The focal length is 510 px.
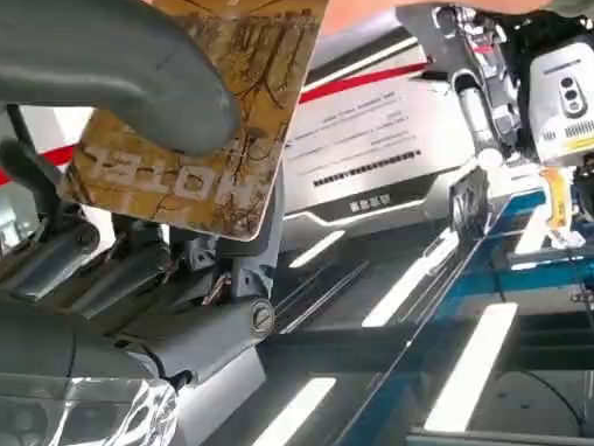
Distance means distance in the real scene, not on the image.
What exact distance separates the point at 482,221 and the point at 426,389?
7.696 ft

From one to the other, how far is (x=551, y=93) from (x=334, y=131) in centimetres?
534.8

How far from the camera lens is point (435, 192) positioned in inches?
259.79

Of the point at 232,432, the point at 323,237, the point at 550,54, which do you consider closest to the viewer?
the point at 550,54

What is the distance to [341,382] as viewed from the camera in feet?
10.88

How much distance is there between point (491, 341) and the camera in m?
3.14

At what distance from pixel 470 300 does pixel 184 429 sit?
2248 mm

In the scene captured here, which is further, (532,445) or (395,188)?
(395,188)

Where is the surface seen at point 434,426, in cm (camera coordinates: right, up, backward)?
(63.8, -96.4, -251.0)

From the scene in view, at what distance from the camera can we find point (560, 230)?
72.66 inches

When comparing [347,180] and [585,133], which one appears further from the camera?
[347,180]

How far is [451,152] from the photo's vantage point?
6721 mm

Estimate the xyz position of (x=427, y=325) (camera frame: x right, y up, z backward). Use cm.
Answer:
(82.7, -65.8, -341.3)

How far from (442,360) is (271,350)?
1395 millimetres

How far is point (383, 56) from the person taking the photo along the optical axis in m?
6.47

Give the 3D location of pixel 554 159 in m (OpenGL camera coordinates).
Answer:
(0.829, 0.209, -1.749)

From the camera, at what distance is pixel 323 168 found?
7006mm

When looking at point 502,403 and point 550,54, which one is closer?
point 550,54

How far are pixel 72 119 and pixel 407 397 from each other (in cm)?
270.6

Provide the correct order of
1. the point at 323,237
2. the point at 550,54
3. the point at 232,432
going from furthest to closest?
the point at 323,237 > the point at 232,432 > the point at 550,54

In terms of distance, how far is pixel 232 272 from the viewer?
0.412 ft

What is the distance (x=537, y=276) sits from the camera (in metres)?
3.95

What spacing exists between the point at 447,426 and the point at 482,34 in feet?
5.75
